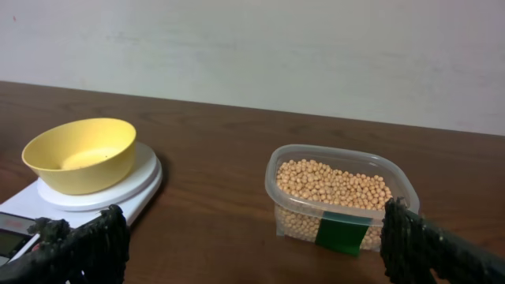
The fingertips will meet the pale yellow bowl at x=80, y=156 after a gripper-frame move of 23.1 centimeters to the left, 9.0 centimeters down and 22.9 centimeters forward.
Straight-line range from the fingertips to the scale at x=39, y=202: 32.4 centimeters.
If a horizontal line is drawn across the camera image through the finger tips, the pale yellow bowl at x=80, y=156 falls above it.
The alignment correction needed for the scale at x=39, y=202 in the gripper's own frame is 24.9 centimeters to the left and 11.9 centimeters down.
